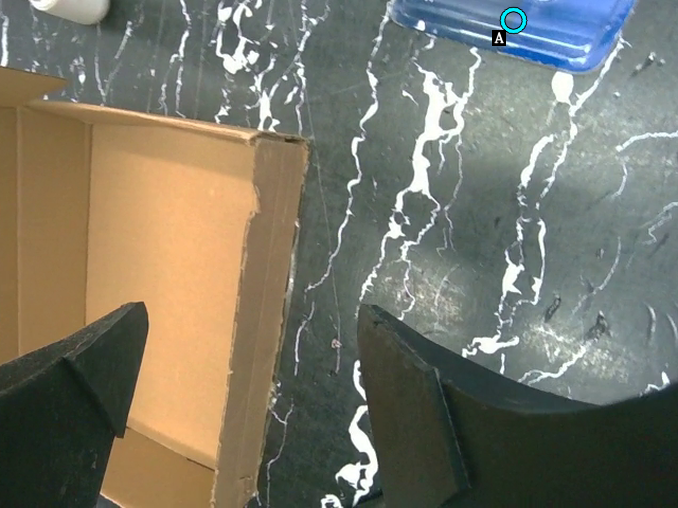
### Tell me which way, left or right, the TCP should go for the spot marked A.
Right.

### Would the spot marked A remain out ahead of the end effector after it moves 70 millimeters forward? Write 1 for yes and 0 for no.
1

